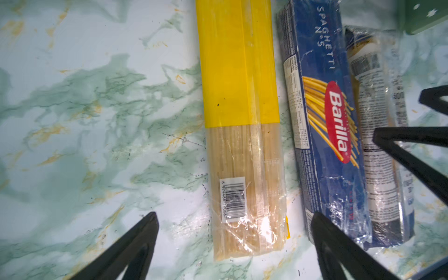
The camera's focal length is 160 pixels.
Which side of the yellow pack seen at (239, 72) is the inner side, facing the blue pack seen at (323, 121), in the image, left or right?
Right
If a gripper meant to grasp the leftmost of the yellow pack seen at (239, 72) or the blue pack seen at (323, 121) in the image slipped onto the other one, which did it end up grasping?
The blue pack
